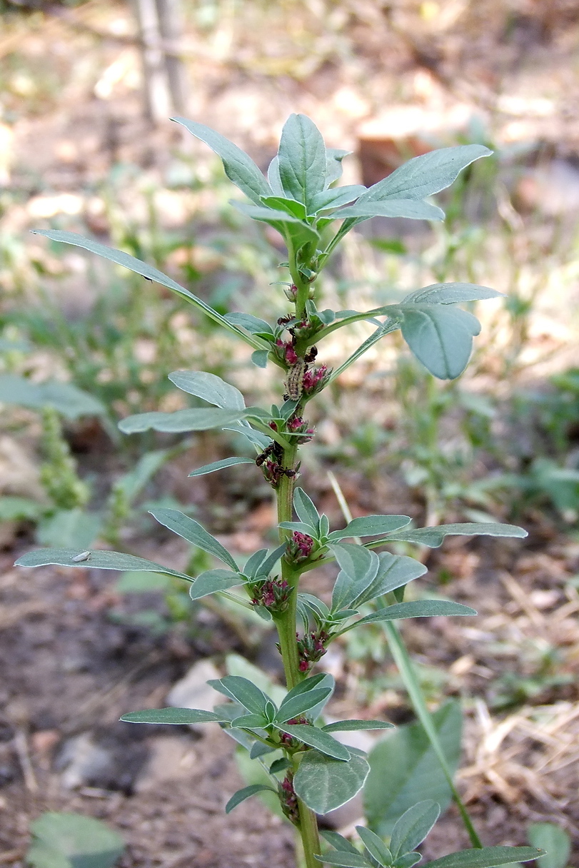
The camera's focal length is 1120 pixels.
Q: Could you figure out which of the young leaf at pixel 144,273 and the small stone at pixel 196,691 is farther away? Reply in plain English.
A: The small stone sits farther back.
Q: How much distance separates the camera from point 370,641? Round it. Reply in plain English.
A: It's about 41 cm away.
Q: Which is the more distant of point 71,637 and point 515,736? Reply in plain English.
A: point 71,637
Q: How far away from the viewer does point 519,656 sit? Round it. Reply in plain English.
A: Depth: 41 cm.
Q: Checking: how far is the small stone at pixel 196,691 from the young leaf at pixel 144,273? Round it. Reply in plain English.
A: Best guess: 20 cm.
